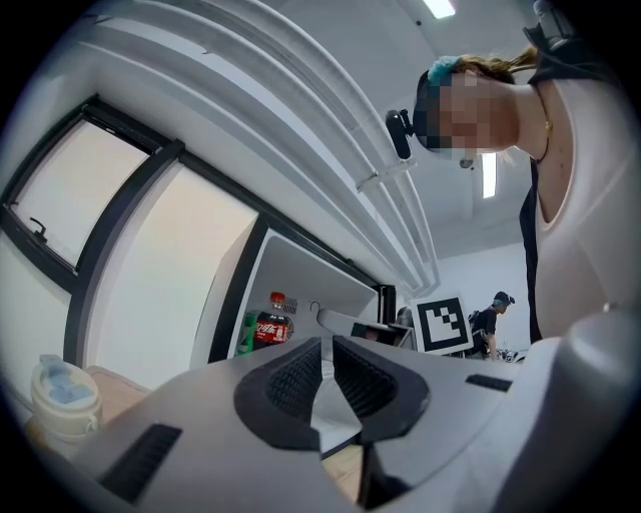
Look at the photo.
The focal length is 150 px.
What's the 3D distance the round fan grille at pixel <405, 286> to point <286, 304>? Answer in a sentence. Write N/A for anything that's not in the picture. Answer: N/A
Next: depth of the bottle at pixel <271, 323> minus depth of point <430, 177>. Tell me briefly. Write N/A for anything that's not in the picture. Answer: Just about -1.63 m.
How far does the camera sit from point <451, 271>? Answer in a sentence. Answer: I'd estimate 2.26 m.
